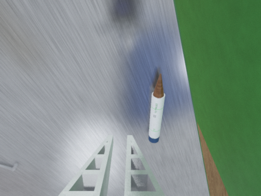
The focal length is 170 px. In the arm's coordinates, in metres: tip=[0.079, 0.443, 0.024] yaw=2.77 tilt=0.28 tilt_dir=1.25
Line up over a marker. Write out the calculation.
Marker: at (156, 111)
Going straight down, the gripper lands at: (122, 80)
Offset right in the image ≈ 0.048 m
Offset up in the image ≈ -0.040 m
Image right, in the arm's axes = (cos(yaw), sin(yaw)) = (cos(2.77), sin(2.77)) = (-0.932, 0.363)
Image up, in the arm's axes = (-sin(yaw), cos(yaw)) = (-0.363, -0.932)
Move = offset right × image right + offset up × image up = 0.048 × (-0.932, 0.363) + (-0.040) × (-0.363, -0.932) = (-0.030, 0.055) m
Target = tip + move = (0.079, 0.443) + (-0.030, 0.055) = (0.049, 0.498) m
Distance to move = √((-0.030)² + 0.055²) = 0.063 m
Lined up already (within 0.02 m)? 0.063 ≥ 0.02, so no
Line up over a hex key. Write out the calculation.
Hex key: at (9, 167)
Going straight down, the gripper lands at: (122, 80)
Offset right in the image ≈ -0.244 m
Offset up in the image ≈ -0.210 m
Image right, in the arm's axes = (cos(yaw), sin(yaw)) = (cos(2.77), sin(2.77)) = (-0.932, 0.363)
Image up, in the arm's axes = (-sin(yaw), cos(yaw)) = (-0.363, -0.932)
Move = offset right × image right + offset up × image up = -0.244 × (-0.932, 0.363) + (-0.210) × (-0.363, -0.932) = (0.304, 0.107) m
Target = tip + move = (0.079, 0.443) + (0.304, 0.107) = (0.383, 0.550) m
Distance to move = √(0.304² + 0.107²) = 0.322 m
Lined up already (within 0.02 m)? 0.322 ≥ 0.02, so no
